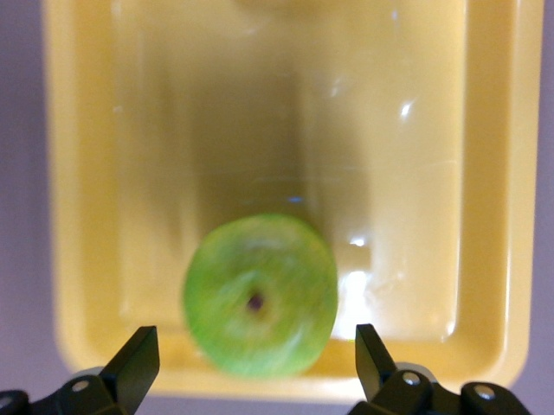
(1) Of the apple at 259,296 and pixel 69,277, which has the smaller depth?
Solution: apple at 259,296
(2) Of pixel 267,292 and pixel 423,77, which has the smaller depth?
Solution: pixel 267,292
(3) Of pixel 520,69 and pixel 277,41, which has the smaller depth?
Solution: pixel 520,69
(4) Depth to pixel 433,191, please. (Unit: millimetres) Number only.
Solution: 200
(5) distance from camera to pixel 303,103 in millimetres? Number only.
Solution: 203
